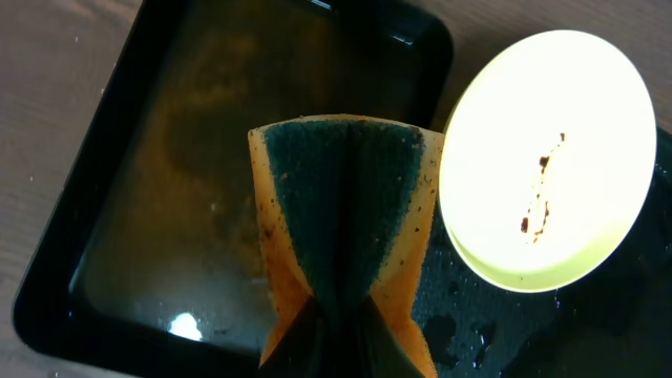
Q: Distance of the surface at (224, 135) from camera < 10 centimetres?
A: no
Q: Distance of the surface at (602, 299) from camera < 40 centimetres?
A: yes
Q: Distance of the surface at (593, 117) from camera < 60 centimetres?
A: yes
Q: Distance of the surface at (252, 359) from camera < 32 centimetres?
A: yes
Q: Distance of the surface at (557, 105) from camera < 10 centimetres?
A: no
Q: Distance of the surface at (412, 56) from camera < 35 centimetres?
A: yes
